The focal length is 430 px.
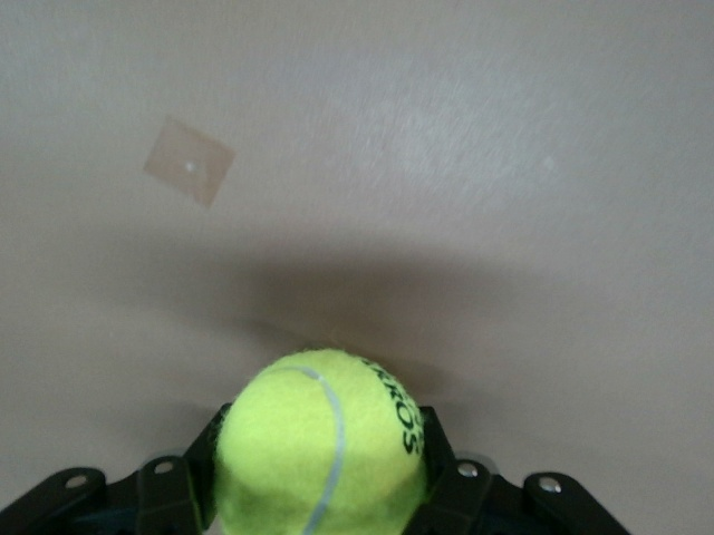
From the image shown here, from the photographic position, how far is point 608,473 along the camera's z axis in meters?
0.162

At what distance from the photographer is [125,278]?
16.8 cm

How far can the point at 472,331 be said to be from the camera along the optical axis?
0.524ft

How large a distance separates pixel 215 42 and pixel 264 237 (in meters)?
0.072

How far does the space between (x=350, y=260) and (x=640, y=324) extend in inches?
4.22

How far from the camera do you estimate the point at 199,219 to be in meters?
0.163

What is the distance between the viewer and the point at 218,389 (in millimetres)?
170

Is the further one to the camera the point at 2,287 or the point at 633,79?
the point at 2,287

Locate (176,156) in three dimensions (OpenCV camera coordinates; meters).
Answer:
(-0.068, -0.042, 0.160)

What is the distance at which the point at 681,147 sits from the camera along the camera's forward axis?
14.5 cm

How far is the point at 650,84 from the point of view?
143mm

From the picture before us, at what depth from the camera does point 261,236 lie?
162mm

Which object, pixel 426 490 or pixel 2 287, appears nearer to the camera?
pixel 426 490

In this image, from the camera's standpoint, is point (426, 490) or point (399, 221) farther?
point (399, 221)

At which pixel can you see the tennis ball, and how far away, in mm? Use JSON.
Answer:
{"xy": [320, 447], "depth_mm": 115}

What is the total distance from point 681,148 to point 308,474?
15.8 cm

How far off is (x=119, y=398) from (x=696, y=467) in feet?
0.734

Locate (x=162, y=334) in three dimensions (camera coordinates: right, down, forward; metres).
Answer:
(-0.078, 0.026, 0.170)
